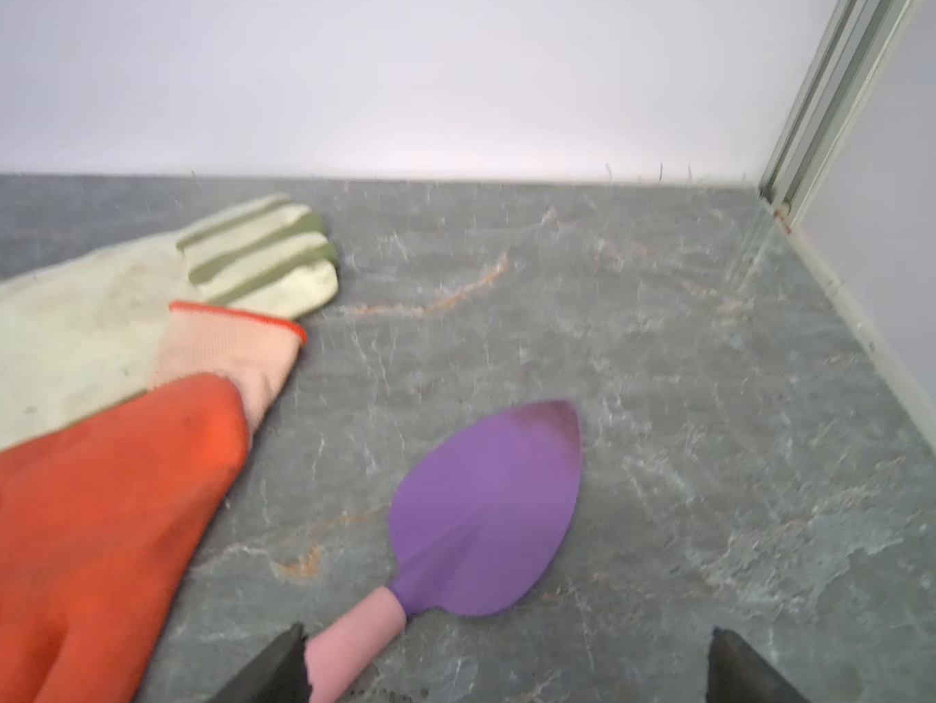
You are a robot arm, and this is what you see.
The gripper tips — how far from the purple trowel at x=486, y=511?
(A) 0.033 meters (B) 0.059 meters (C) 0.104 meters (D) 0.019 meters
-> C
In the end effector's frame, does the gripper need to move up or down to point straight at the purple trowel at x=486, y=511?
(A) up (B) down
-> B
